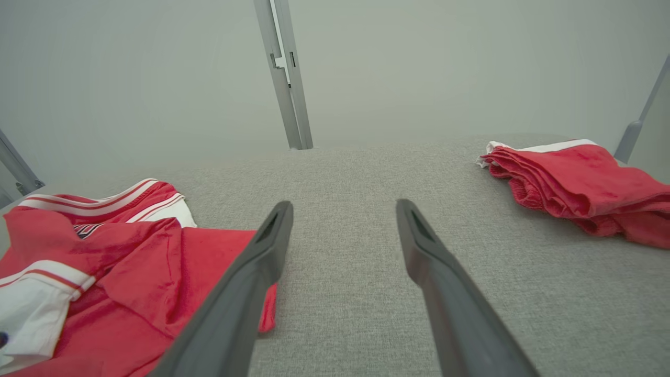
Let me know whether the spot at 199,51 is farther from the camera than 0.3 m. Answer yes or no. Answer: Yes.
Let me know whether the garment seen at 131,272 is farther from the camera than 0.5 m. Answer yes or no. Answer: No.
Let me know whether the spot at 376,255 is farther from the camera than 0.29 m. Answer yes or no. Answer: No.
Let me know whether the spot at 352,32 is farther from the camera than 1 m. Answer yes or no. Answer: No.
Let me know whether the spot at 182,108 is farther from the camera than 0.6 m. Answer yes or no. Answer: Yes.
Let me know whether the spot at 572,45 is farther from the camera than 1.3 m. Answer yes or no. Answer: No.
